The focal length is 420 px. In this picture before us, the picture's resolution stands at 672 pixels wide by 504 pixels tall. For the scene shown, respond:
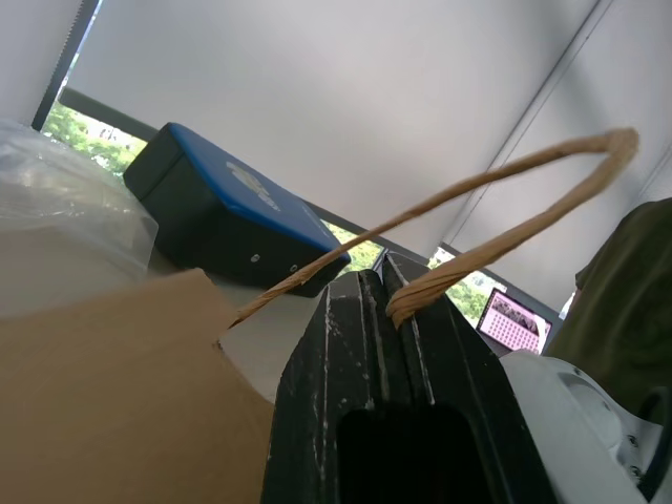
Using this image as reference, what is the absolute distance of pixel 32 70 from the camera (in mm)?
565

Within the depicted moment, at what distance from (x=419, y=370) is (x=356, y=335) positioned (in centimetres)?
1.1

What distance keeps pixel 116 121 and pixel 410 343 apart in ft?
2.461

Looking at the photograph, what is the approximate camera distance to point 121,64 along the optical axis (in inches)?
25.18

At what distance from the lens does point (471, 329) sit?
0.066m

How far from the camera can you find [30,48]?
0.552 meters

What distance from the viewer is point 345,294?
0.239 ft

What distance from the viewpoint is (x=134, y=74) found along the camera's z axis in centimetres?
65.8

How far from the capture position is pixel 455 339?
6.4cm

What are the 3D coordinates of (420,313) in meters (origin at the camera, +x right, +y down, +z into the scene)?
(0.013, 0.010, 0.067)

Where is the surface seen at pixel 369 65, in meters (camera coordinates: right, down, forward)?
(0.066, -0.407, 0.899)

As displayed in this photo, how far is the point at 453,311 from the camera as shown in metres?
0.069

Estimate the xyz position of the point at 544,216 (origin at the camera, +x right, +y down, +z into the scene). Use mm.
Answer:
(36, -6, 72)

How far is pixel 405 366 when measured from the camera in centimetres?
6.1
